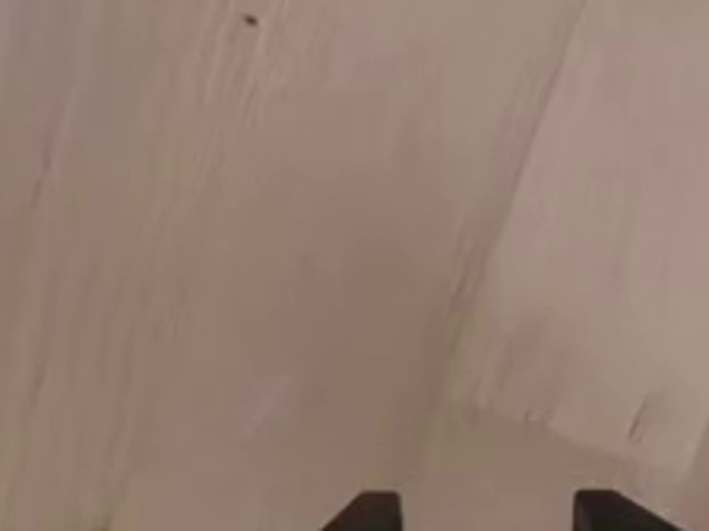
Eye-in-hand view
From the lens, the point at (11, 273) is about 18 centimetres away.
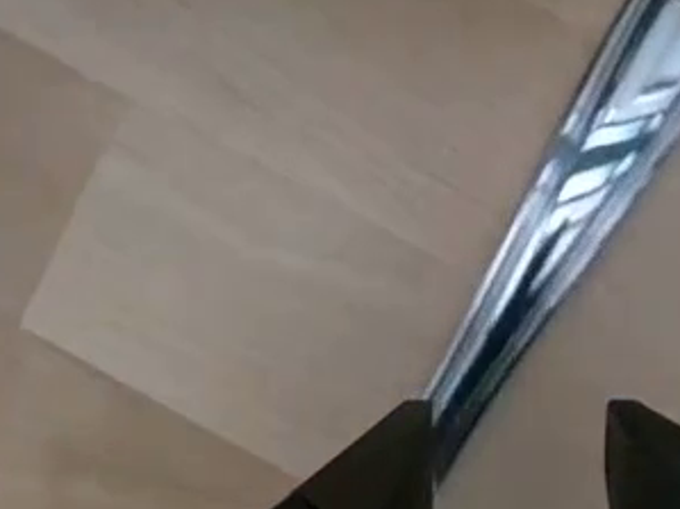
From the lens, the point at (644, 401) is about 12 centimetres away.
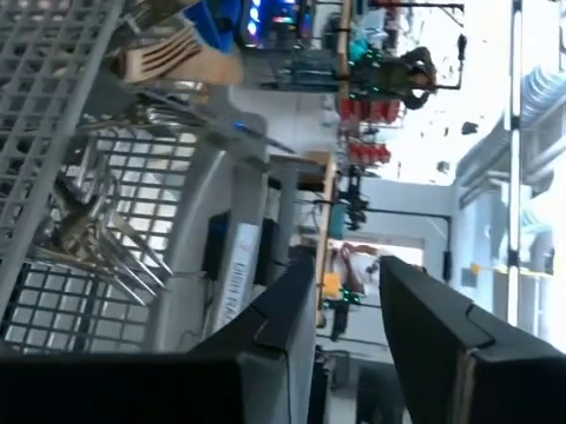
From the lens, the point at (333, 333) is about 318 centimetres away.
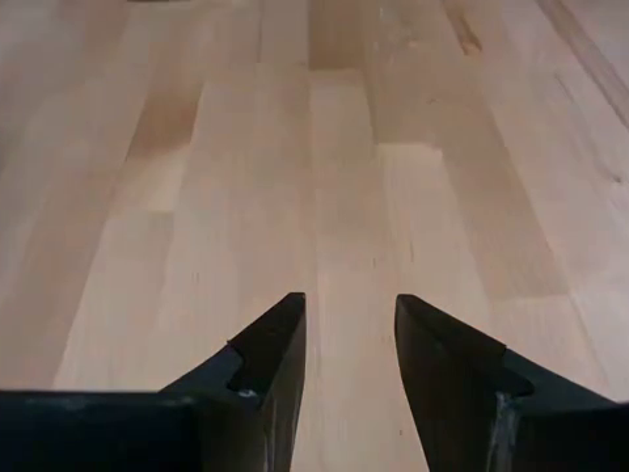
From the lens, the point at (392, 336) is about 23 centimetres away.
